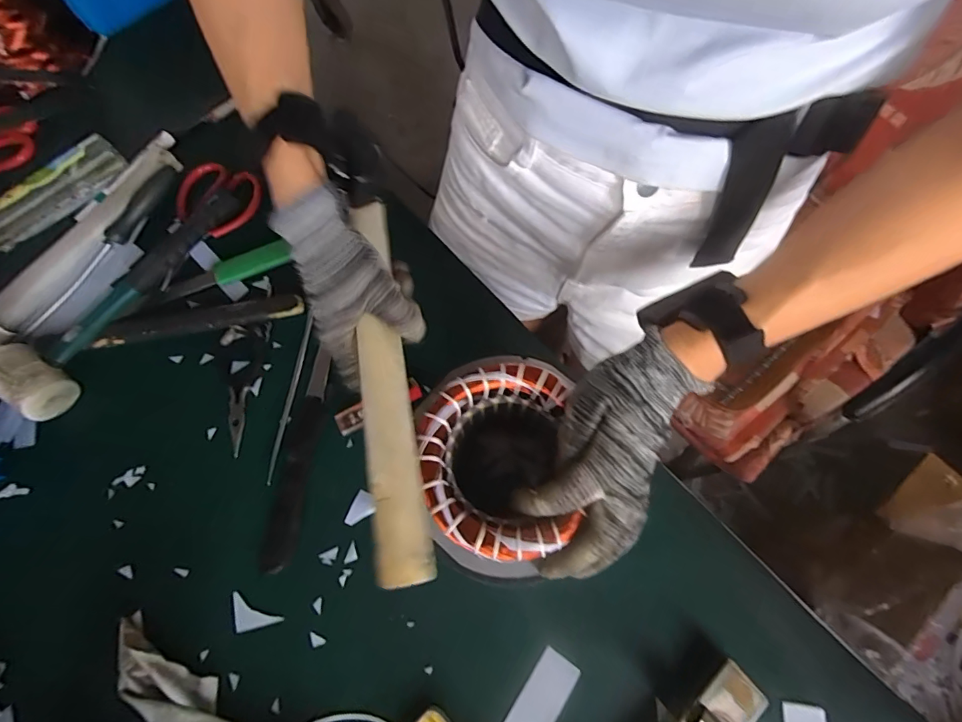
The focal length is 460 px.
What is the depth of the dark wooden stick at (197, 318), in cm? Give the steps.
Edges: (99, 335), (304, 303)
Real size ~ 21.6 cm
Apparent size = sqrt((304 - 99)**2 + (335 - 303)**2) = 207 px
Depth = focal length * real size / apparent size = 460 * 21.6 / 207 = 48.0 cm
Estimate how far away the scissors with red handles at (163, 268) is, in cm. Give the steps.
Edges: (44, 356), (255, 179)
Real size ~ 29.9 cm
Apparent size = sqrt((255 - 44)**2 + (356 - 179)**2) = 275 px
Depth = focal length * real size / apparent size = 460 * 29.9 / 275 = 50.0 cm
